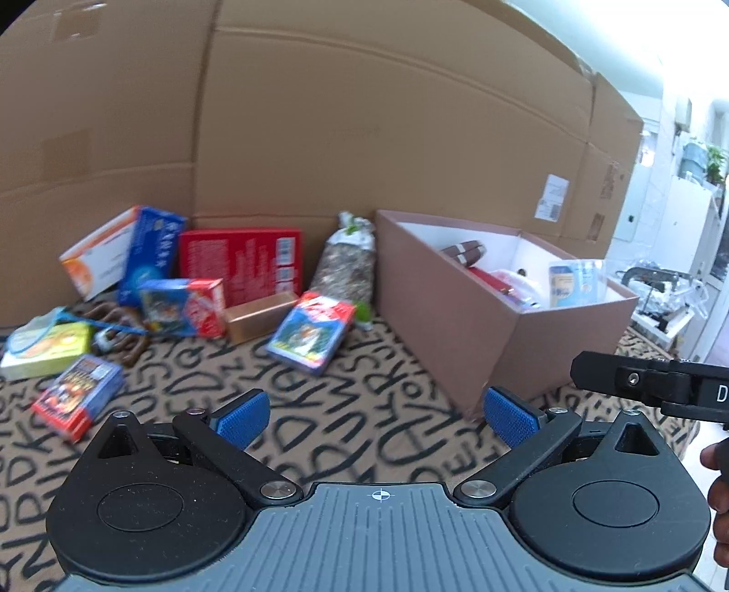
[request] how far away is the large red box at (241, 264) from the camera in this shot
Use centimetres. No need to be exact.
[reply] 34 cm.
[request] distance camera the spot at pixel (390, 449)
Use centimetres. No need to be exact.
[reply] 25 cm.
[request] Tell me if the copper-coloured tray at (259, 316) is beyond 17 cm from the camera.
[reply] Yes.
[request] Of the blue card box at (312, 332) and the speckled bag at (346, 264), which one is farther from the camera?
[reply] The speckled bag.
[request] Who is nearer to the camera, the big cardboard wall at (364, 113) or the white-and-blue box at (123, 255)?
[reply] The white-and-blue box.
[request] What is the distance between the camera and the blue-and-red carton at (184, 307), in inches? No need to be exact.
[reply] 12 in.
